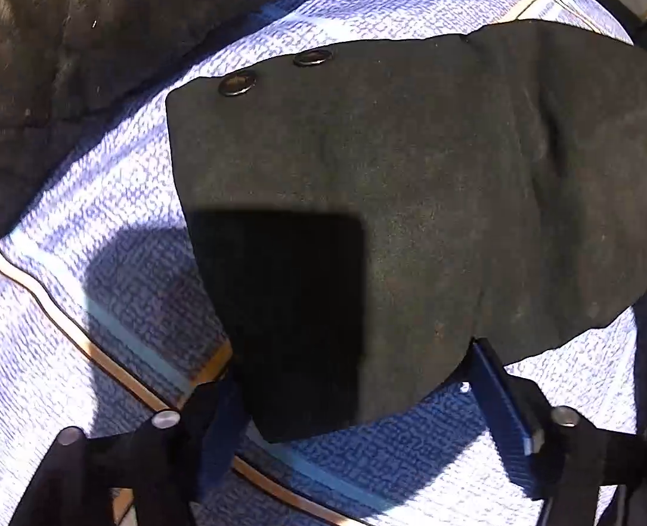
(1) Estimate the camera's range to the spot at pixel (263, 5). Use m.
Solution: The estimated depth of the spot at pixel (263, 5) from the camera is 0.131 meters.
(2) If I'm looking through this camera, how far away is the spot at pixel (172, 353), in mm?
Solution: The distance between the lens and the spot at pixel (172, 353) is 112 millimeters.
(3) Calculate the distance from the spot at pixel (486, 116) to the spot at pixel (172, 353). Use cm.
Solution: The estimated distance from the spot at pixel (172, 353) to the spot at pixel (486, 116) is 13.2 centimeters.
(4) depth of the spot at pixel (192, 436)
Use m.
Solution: The estimated depth of the spot at pixel (192, 436) from the camera is 0.074 meters.
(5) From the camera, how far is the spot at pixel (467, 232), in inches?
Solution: The range from the camera to the spot at pixel (467, 232) is 4.1 inches.
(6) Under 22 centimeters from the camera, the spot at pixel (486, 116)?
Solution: yes
